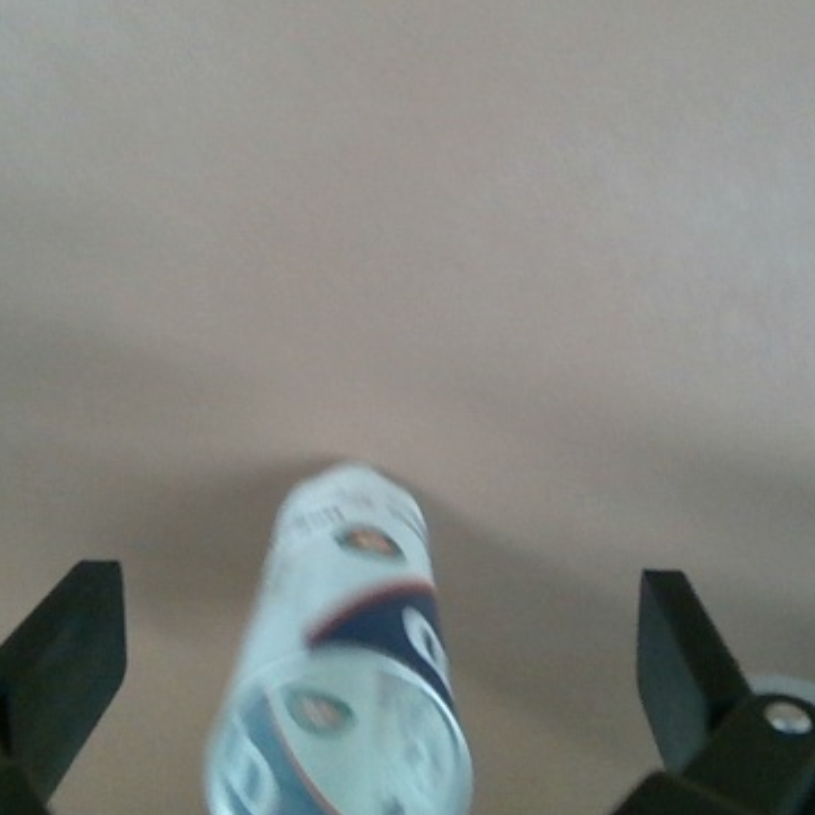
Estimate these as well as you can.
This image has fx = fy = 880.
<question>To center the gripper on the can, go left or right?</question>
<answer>Left</answer>
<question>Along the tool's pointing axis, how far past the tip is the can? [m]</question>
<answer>Roughly 0.087 metres</answer>
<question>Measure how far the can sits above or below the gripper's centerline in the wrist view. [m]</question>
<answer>Down by 0.069 metres</answer>
